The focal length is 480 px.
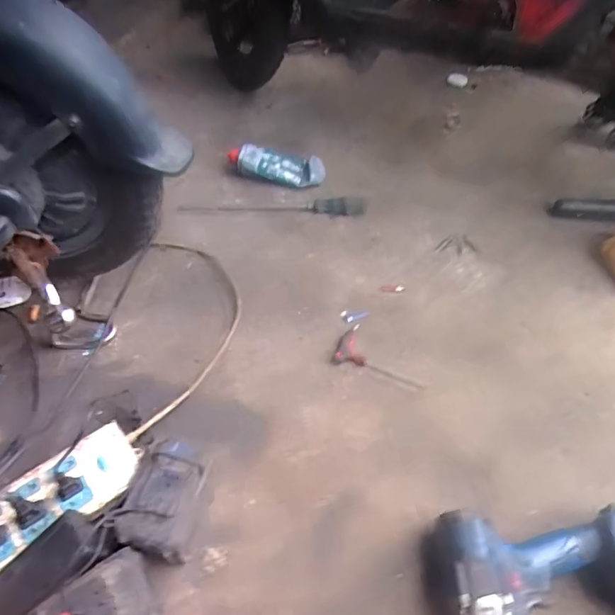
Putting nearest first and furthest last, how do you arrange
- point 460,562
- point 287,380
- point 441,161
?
1. point 460,562
2. point 287,380
3. point 441,161

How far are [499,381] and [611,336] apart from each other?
20.1 cm

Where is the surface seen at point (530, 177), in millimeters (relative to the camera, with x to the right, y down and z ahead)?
(449, -262, 977)

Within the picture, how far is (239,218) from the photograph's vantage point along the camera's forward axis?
0.921m

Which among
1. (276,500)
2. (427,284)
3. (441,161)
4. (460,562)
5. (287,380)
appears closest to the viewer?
(460,562)

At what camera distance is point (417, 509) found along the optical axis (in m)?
0.554

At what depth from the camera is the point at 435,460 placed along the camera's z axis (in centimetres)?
59.3

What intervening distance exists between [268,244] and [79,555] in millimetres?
544

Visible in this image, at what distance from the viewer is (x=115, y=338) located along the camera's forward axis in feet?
2.361

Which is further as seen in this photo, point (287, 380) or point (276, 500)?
point (287, 380)

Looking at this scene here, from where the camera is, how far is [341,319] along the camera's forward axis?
74.4 cm

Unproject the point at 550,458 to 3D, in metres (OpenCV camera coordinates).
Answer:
(0.299, 0.185, 0.596)

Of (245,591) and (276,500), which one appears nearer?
(245,591)

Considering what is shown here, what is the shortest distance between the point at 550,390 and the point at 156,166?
590 millimetres

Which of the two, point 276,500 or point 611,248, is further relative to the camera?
point 611,248

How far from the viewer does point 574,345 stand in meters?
0.714

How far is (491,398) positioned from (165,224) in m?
0.629

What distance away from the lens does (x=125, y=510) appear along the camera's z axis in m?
0.499

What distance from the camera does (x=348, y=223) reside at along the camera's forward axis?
900 millimetres

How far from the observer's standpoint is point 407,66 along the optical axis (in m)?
1.095

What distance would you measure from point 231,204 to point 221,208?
0.84 inches

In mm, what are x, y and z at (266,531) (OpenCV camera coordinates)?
(-46, 250, 541)

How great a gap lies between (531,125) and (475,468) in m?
0.865
